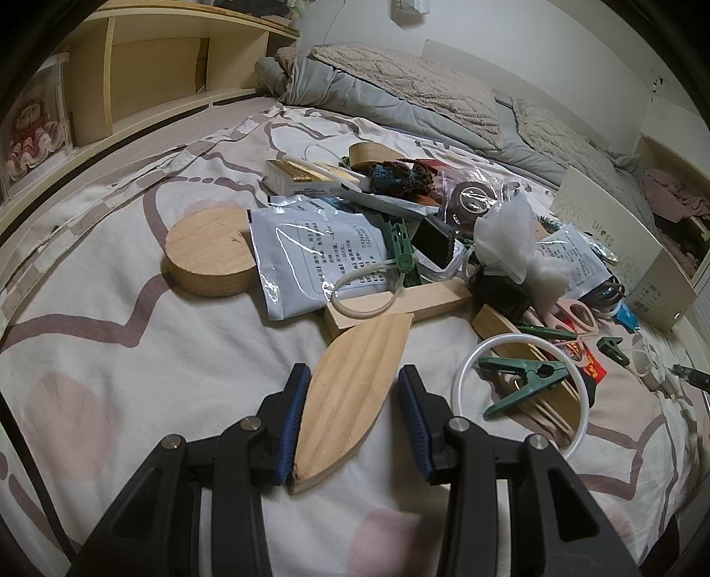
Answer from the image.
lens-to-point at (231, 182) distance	20.8 cm.
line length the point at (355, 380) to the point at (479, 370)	7.4 cm.
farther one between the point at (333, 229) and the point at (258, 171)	The point at (258, 171).
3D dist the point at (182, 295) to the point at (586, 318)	29.6 cm.
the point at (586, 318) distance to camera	17.1 cm.
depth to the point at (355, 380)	10.7 cm.
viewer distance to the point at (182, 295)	12.3 cm.
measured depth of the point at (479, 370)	13.5 cm.
